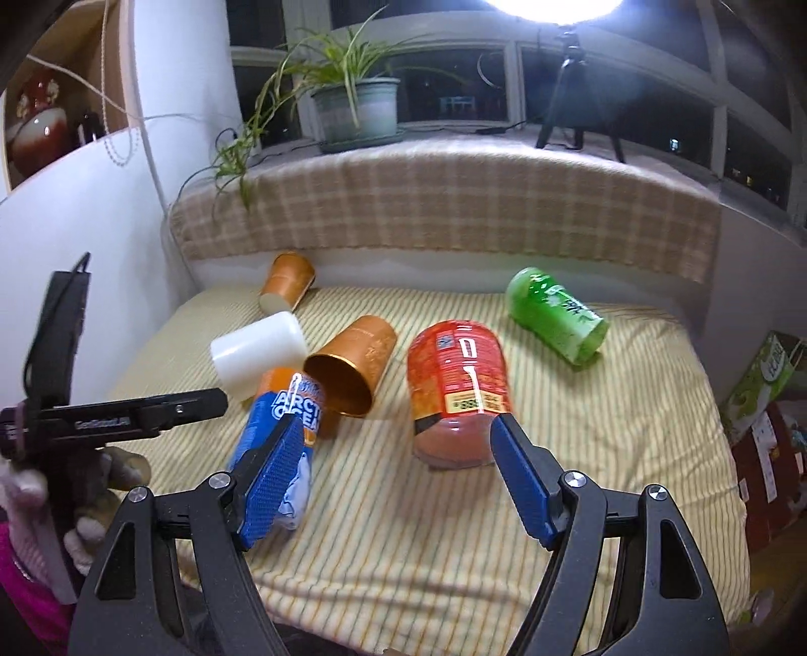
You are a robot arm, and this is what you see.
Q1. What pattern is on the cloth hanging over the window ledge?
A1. A beige and brown plaid

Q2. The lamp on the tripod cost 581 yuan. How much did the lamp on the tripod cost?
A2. 581 yuan

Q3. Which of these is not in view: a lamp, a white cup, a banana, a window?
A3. Banana

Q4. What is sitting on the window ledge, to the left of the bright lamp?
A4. It is a potted plant with long, thin leaves.

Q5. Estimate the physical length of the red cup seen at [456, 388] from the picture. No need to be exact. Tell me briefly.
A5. 12cm end to end.

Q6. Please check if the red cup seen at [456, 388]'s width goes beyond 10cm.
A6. No.

